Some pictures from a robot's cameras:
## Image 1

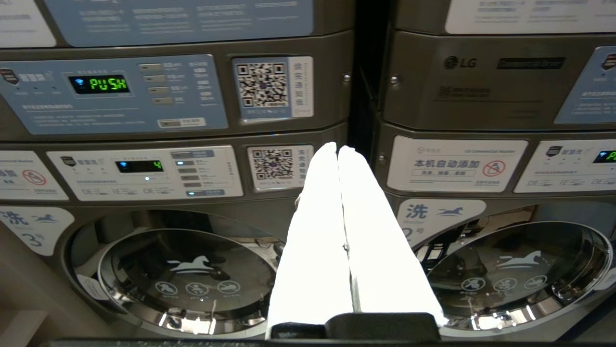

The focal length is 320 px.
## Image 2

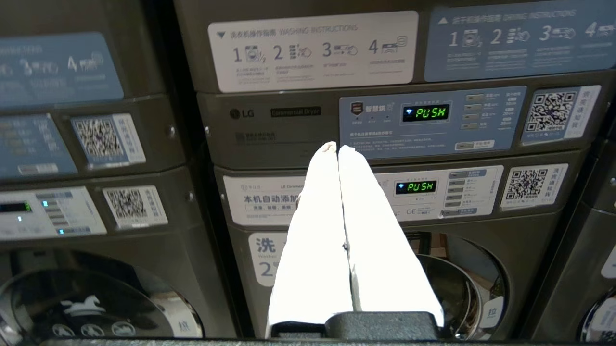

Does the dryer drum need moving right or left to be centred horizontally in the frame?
right
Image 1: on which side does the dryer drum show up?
right
